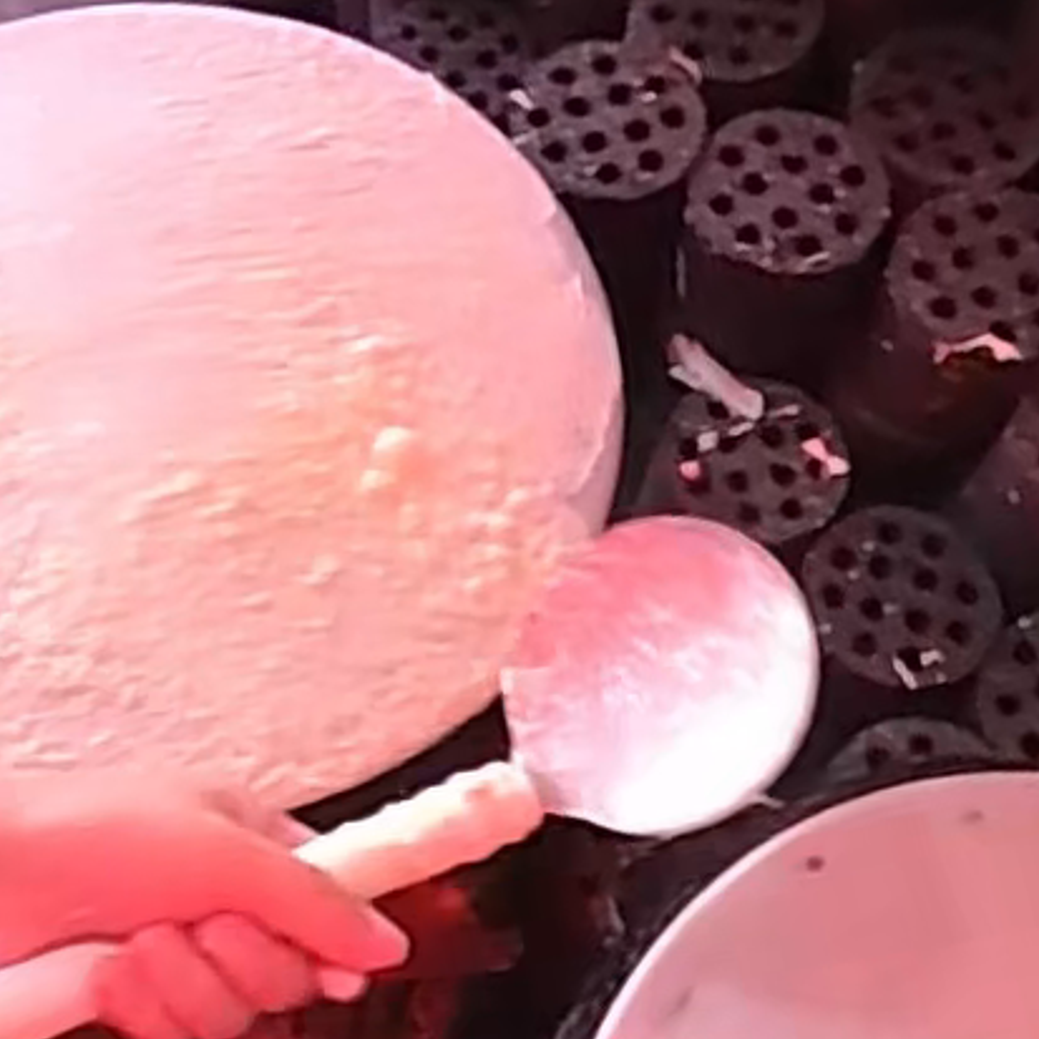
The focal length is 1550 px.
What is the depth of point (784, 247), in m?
0.765
